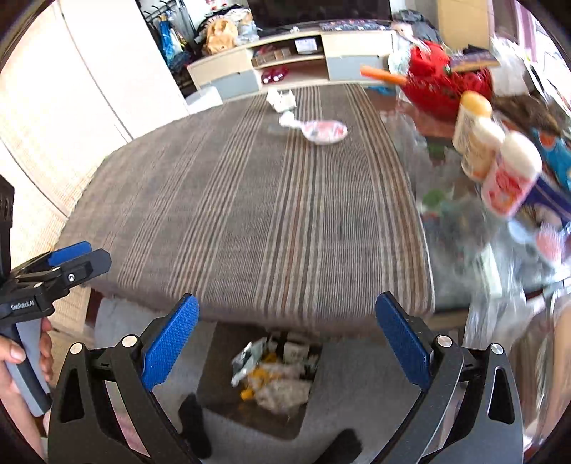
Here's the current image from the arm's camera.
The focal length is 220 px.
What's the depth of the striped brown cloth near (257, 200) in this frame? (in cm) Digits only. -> 28.1
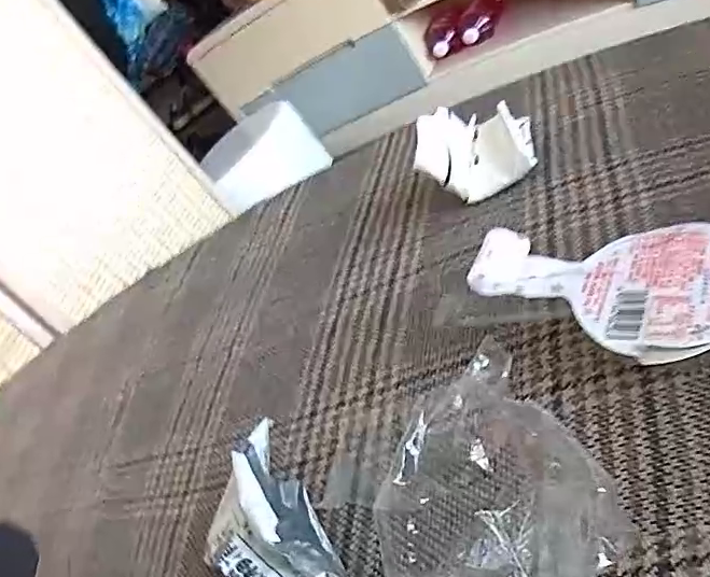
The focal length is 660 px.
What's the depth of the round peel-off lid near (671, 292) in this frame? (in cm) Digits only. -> 20.6
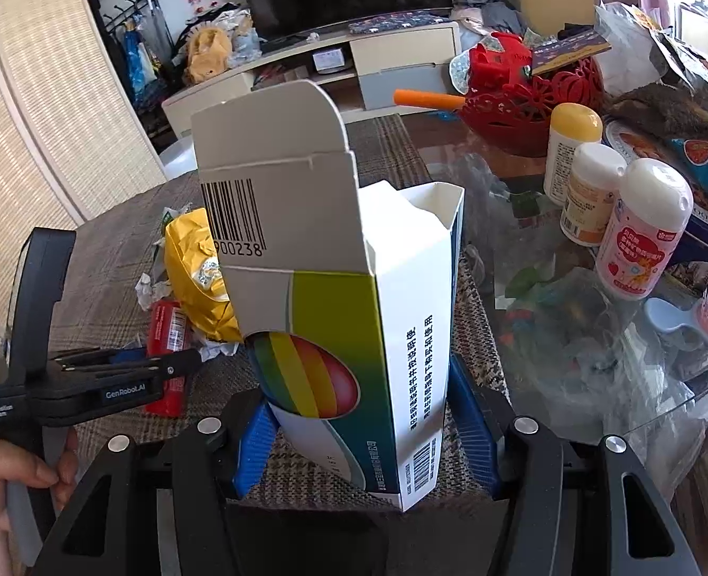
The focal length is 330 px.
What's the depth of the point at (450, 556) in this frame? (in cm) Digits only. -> 28.2
